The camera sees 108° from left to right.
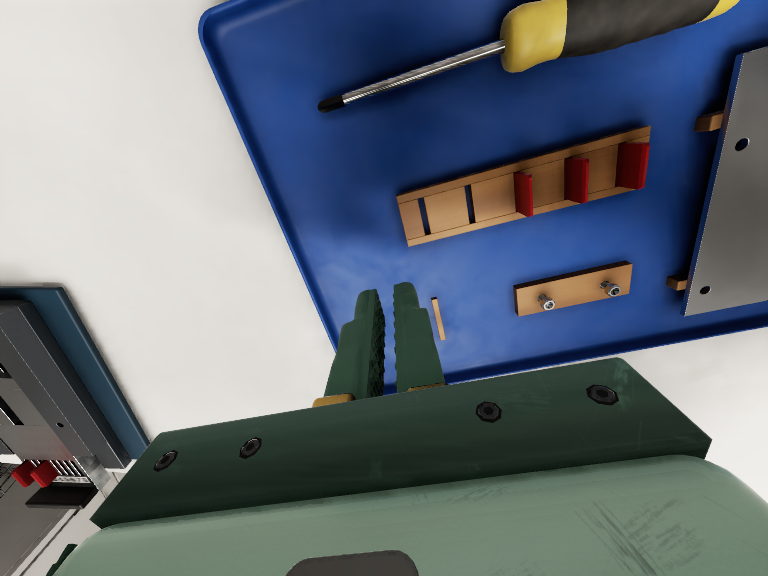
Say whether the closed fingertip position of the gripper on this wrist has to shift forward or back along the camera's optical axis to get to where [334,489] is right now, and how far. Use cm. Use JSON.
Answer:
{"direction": "back", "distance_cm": 10.3}

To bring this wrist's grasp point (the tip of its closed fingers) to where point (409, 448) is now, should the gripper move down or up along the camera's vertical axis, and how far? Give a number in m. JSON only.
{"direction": "down", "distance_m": 0.022}

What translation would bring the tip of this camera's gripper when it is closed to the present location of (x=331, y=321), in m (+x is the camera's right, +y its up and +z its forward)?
(-0.046, -0.020, 0.080)

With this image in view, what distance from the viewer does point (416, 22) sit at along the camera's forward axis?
15.0 centimetres

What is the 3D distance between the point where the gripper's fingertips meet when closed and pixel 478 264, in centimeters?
9.1

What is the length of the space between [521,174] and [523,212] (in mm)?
22

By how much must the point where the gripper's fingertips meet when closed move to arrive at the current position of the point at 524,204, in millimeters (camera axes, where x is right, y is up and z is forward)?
(81, 58, 17)

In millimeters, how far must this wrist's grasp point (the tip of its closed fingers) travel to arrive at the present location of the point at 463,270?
84

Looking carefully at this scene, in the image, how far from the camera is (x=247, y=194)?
0.637ft

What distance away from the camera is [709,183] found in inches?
6.74

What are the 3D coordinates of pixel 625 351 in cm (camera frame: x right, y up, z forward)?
(19.6, -5.1, 22.9)

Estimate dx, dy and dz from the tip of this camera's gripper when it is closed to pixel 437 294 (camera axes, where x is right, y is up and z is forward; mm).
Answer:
(39, 3, 69)

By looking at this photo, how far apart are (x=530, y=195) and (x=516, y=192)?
0.017m

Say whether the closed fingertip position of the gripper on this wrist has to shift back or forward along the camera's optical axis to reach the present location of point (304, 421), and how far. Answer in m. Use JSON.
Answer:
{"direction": "back", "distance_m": 0.089}

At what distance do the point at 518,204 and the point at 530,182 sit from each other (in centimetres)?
2.1

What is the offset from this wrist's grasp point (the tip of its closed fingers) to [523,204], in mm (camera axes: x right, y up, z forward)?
(82, 58, 18)

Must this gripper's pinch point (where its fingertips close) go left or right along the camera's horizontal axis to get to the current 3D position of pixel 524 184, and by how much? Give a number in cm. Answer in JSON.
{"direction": "right", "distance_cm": 7.8}

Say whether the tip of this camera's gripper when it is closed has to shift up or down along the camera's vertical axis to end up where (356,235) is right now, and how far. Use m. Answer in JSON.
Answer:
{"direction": "up", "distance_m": 0.045}

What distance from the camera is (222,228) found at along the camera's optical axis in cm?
20.5

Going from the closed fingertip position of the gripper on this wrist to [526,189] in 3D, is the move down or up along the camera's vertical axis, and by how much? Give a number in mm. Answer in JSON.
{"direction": "up", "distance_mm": 64}
